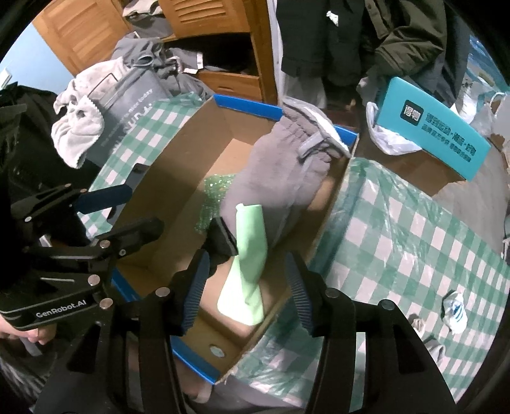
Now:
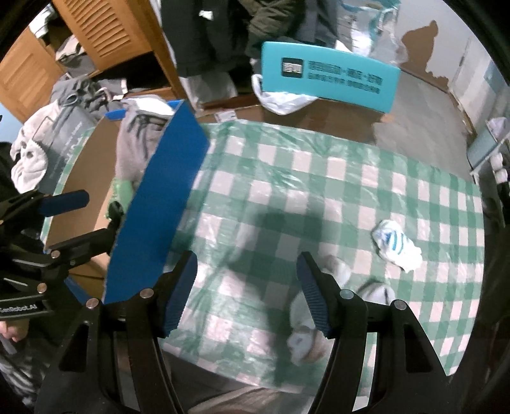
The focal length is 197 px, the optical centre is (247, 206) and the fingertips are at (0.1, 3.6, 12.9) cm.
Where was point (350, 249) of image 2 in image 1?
[427, 310]
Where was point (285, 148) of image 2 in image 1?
[408, 208]
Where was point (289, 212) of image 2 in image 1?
[400, 272]
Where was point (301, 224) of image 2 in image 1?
[404, 285]
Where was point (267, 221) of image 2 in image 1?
[383, 277]
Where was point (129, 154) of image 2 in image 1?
[270, 174]
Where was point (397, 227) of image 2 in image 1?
[461, 299]
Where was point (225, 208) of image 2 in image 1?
[354, 260]
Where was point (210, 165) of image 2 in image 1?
[344, 206]
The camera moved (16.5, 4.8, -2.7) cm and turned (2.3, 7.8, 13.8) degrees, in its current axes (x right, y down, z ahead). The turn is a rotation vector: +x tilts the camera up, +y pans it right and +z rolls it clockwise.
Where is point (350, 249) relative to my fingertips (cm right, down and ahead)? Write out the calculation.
Match in image 1: (427, 310)
Lens distortion: too large to triangulate
Depth by eye: about 25.2 cm
Right of the camera: about 14.9 cm
Down from the camera: about 6.3 cm
Offset = (right, down, depth) - fingertips = (14.9, 6.3, 25.2) - (0.1, 3.6, 12.9) = (14.8, 2.7, 12.3) cm
Between the fingers? no
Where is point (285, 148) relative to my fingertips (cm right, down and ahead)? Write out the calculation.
Match in image 1: (408, 208)
Lens distortion: too large to triangulate
Depth by eye: about 30.6 cm
Right of the camera: about 6.3 cm
Down from the camera: about -9.3 cm
Offset = (right, down, depth) - fingertips = (6.3, -9.3, 30.6) - (0.1, 3.6, 12.9) = (6.2, -12.9, 17.7) cm
Between the fingers? no
